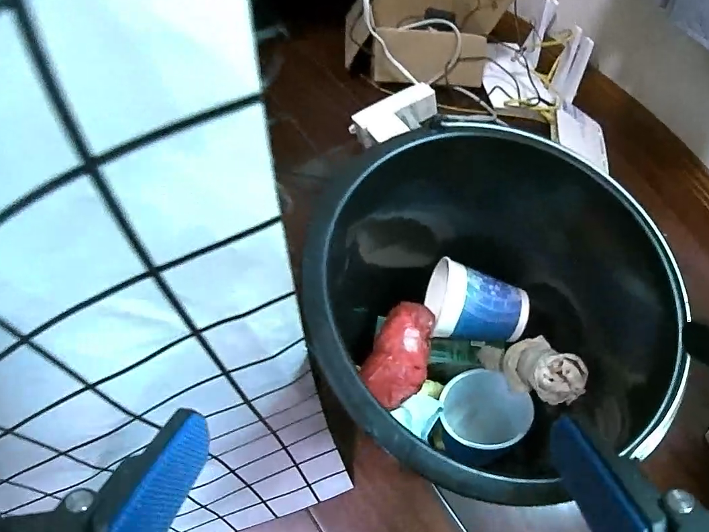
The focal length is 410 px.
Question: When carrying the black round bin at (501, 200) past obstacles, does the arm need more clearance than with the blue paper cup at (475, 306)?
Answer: Yes.

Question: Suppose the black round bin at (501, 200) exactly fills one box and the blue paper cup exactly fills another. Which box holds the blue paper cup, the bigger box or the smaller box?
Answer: The smaller box.

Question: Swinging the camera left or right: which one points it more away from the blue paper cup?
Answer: Left.

